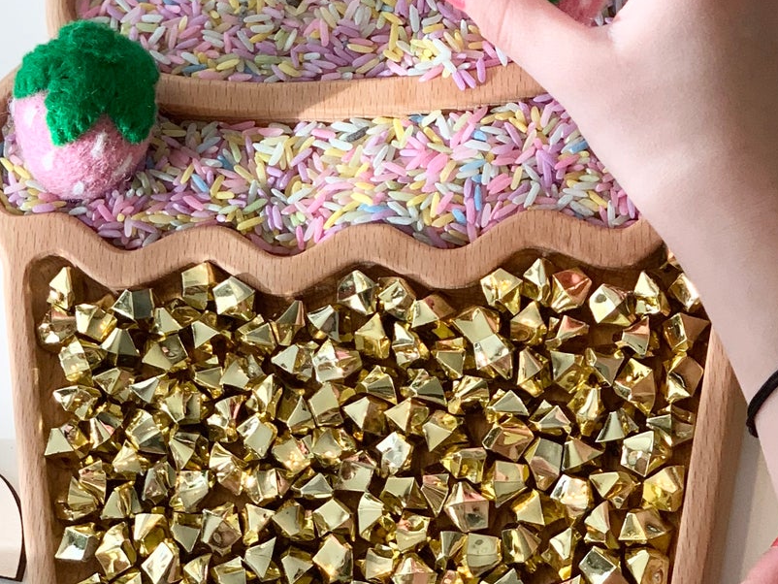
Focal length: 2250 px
> i need the depth for the wooden cupcake-shaped tray at (345,275)
0.513 m
> How far is the wooden sorting tray at (325,263) away from the wooden cupcake-shaped tray at (345,275)?
0.006 m
